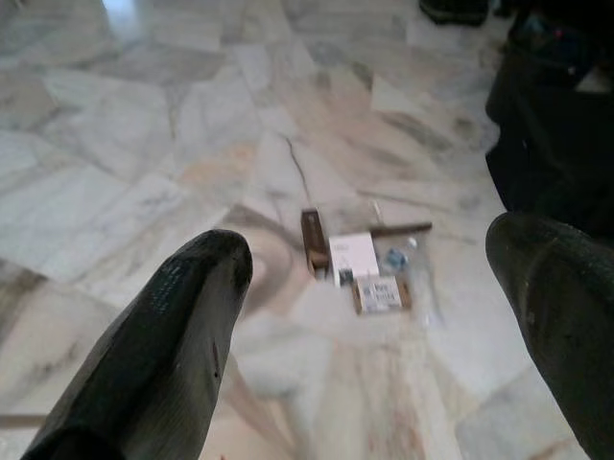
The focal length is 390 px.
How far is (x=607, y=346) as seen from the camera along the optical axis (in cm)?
6.3

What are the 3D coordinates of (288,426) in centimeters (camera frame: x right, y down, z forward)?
(-3.8, 40.2, 76.3)

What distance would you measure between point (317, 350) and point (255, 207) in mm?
438

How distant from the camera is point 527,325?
8.5 centimetres

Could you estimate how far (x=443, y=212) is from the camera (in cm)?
110.7

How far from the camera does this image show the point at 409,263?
0.982 meters

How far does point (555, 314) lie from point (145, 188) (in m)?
1.180

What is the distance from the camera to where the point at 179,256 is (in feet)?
0.268

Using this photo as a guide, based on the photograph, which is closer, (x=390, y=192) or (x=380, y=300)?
(x=380, y=300)

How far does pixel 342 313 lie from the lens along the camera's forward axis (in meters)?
0.906

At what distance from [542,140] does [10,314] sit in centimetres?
134.1

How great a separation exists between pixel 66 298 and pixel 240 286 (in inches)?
39.31

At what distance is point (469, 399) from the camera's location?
0.802 meters

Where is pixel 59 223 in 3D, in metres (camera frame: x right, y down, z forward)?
(-0.669, -0.002, 1.035)

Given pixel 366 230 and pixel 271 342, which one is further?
pixel 366 230

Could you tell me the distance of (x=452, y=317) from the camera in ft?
2.976

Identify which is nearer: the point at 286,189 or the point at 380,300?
the point at 380,300

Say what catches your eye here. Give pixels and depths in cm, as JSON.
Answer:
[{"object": "dark flat strip", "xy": [314, 242], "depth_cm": 97.8}, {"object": "brown card packet", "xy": [380, 293], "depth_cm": 90.0}, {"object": "small white box", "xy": [351, 256], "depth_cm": 96.6}]
